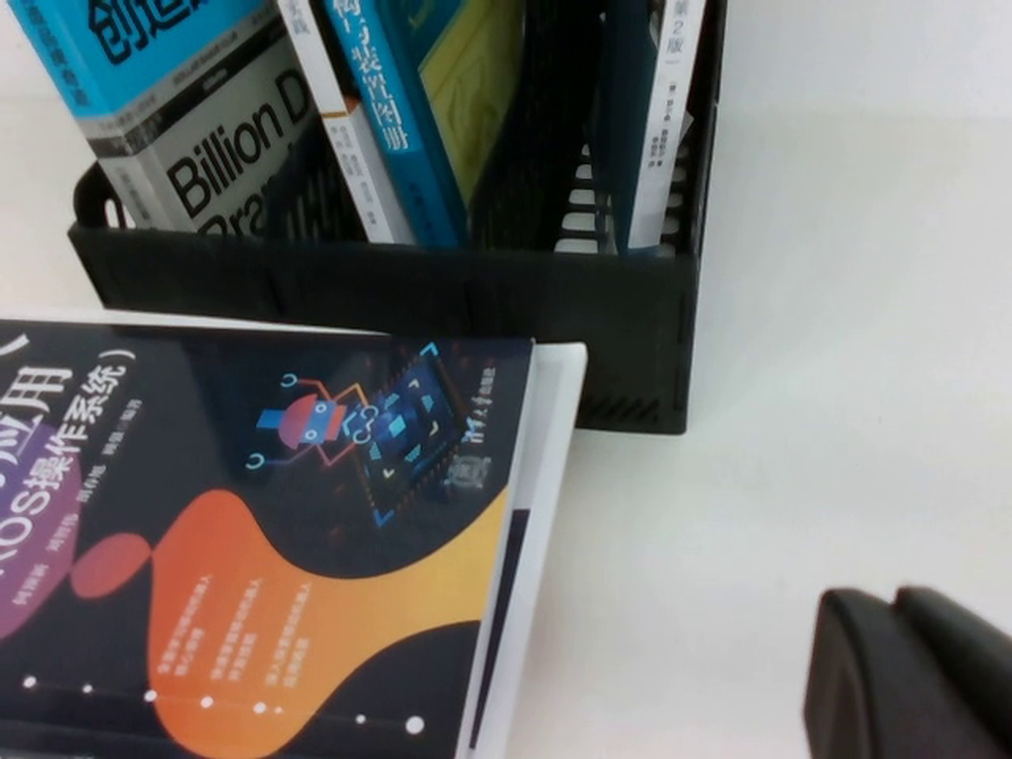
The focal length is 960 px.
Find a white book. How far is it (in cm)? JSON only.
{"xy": [385, 222], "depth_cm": 42.2}
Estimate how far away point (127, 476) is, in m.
0.332
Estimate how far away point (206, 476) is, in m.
0.328
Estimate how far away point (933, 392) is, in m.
0.412
